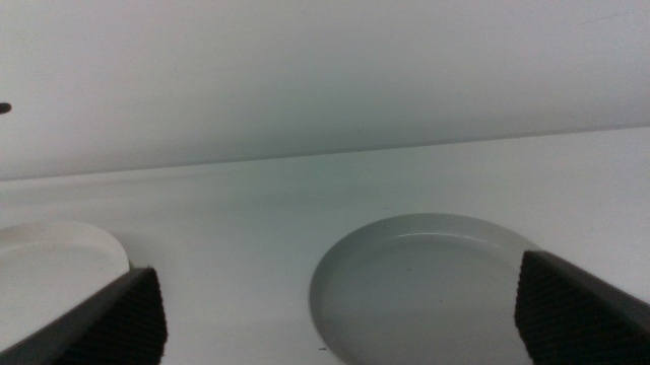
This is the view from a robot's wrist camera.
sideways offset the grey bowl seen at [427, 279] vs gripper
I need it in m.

0.078 right

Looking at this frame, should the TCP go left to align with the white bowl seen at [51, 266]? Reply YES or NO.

YES

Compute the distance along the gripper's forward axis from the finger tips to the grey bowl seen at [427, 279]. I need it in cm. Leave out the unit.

22.6

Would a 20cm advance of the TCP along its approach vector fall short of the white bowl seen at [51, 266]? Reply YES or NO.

YES

